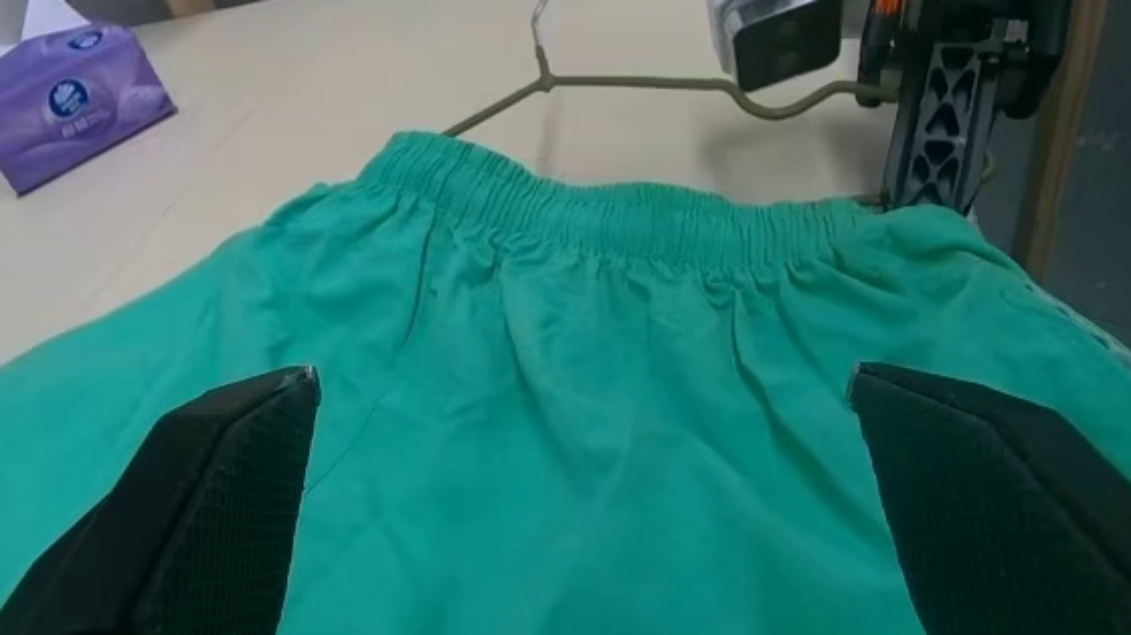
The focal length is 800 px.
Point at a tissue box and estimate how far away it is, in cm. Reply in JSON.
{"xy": [79, 89], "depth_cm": 51.7}
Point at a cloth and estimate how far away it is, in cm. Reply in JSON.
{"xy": [595, 571], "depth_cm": 18.2}
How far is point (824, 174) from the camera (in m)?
0.30
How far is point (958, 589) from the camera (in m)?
0.08
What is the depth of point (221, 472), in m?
0.07
